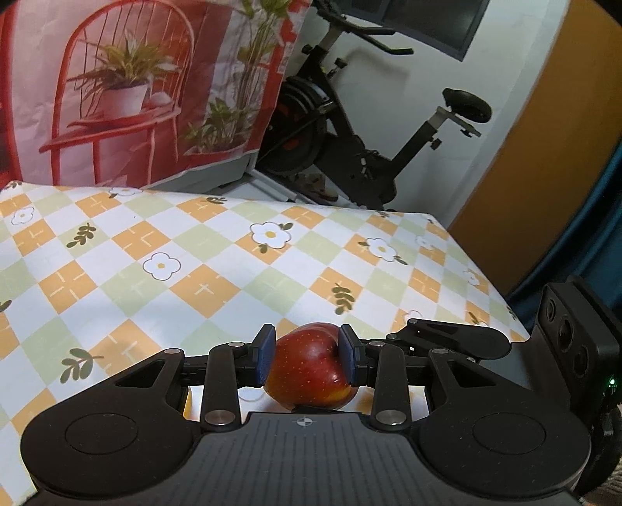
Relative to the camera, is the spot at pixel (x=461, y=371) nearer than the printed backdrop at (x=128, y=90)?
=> yep
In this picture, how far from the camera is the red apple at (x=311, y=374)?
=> The red apple at (x=311, y=374) sits 143mm from the camera.
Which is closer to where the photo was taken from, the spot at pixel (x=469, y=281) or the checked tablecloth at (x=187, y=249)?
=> Of the checked tablecloth at (x=187, y=249) and the spot at pixel (x=469, y=281), the one nearer the lens is the checked tablecloth at (x=187, y=249).
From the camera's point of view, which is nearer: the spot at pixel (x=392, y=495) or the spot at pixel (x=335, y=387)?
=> For the spot at pixel (x=392, y=495) versus the spot at pixel (x=335, y=387), closer to the camera is the spot at pixel (x=392, y=495).
